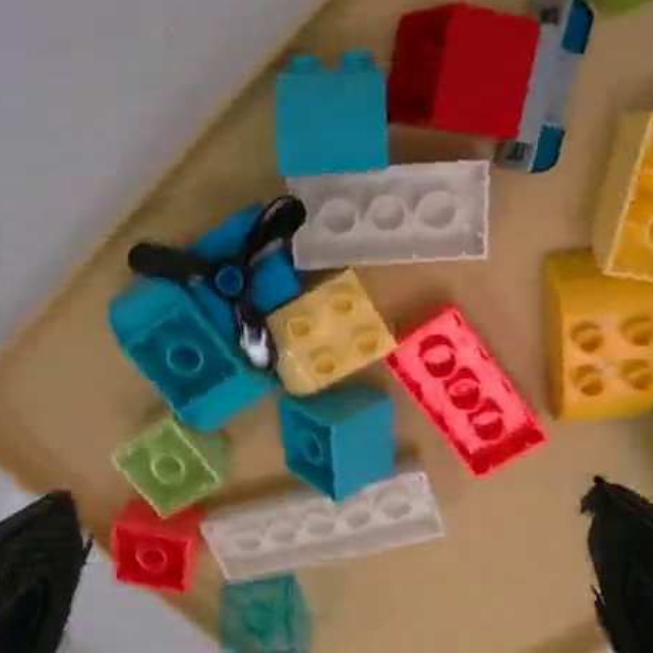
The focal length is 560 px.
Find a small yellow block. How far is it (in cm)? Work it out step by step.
Location: (329, 333)
Opposite edges: (279, 359), (373, 308)
Span in the image = sqrt((373 - 279)^2 + (359 - 308)^2) = 107 px
Real span ≈ 3.8 cm
Distance from the camera = focal length * real span / span in the image = 560 * 3.8 / 107 = 19.9 cm
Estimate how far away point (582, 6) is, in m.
0.16
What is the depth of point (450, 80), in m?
0.15
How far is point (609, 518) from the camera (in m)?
0.09
